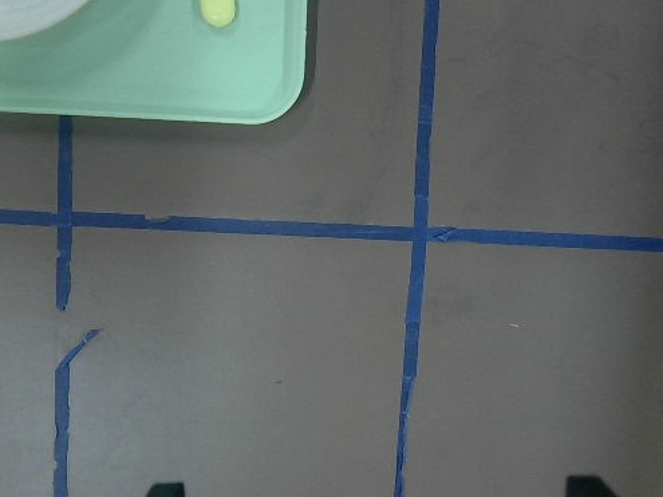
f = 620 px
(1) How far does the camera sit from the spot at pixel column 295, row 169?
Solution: around 0.42m
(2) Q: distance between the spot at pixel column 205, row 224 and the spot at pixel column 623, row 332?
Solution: around 0.30m
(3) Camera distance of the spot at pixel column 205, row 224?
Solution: around 0.42m
